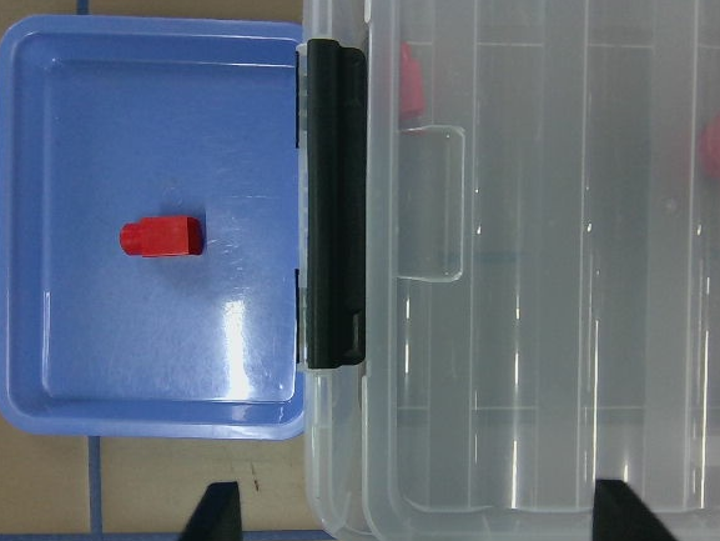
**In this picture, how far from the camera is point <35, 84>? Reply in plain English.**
Looking through the camera, point <35, 84> is about 483 millimetres away.

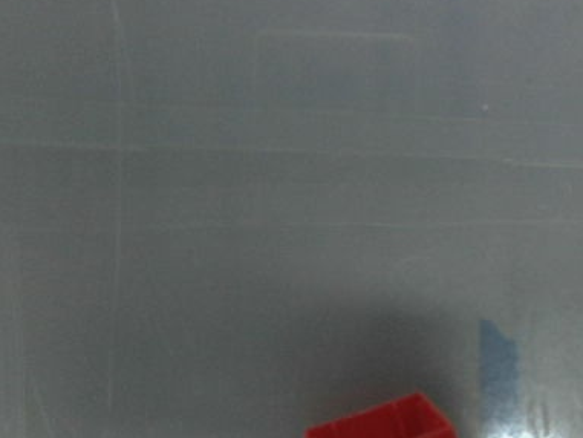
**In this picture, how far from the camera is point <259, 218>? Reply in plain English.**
Looking through the camera, point <259, 218> is about 182 millimetres away.

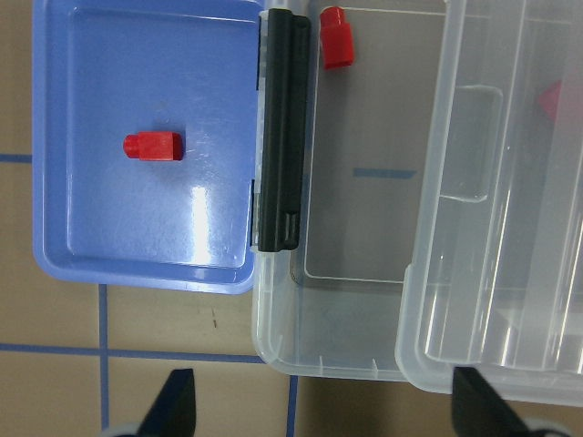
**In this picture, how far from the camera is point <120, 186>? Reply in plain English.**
Looking through the camera, point <120, 186> is about 494 millimetres away.

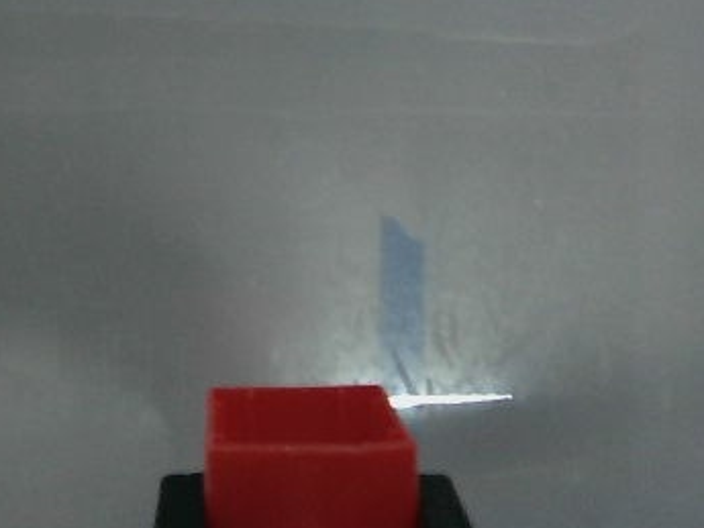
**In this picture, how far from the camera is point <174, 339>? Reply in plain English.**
Looking through the camera, point <174, 339> is about 213 millimetres away.

